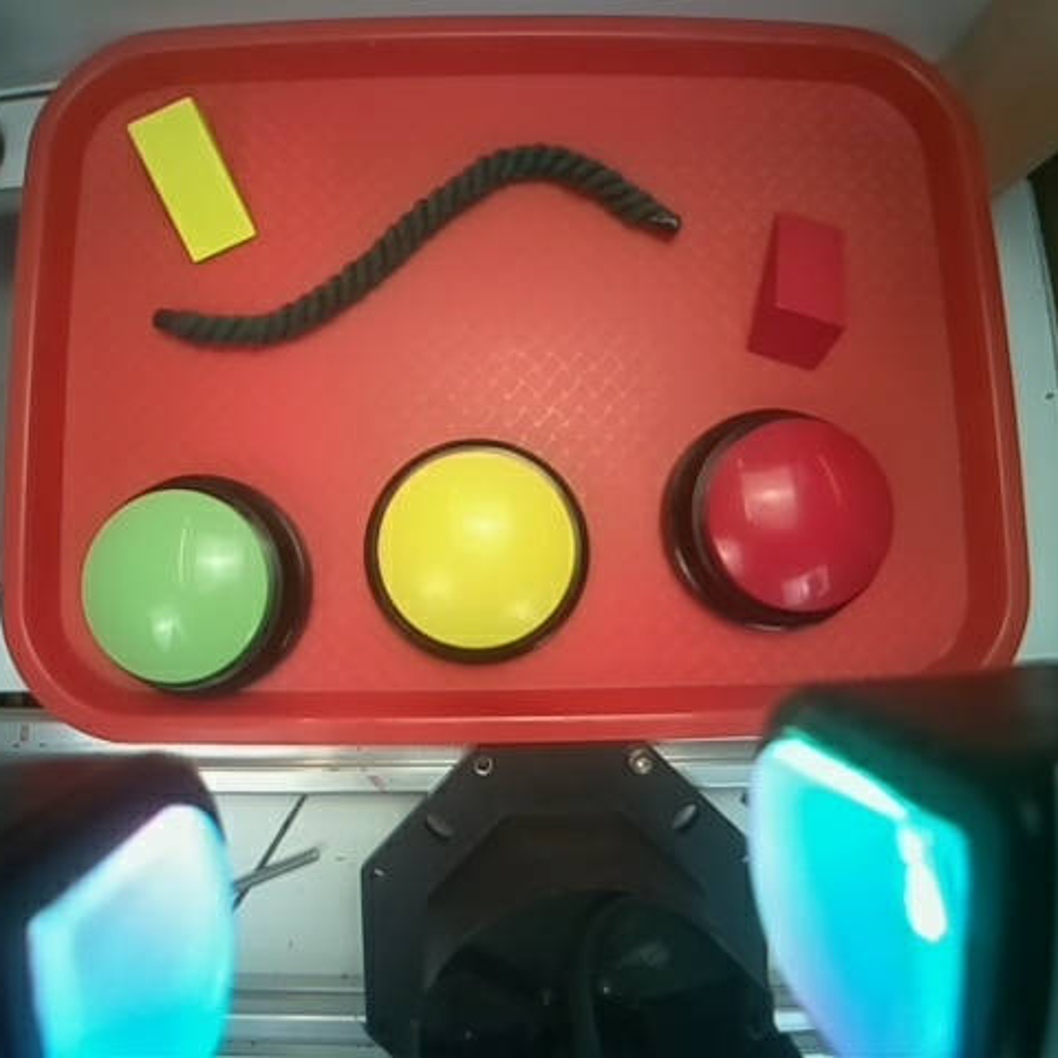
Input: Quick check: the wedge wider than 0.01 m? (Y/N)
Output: Y.
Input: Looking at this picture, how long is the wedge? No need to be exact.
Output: Probably 0.06 m.
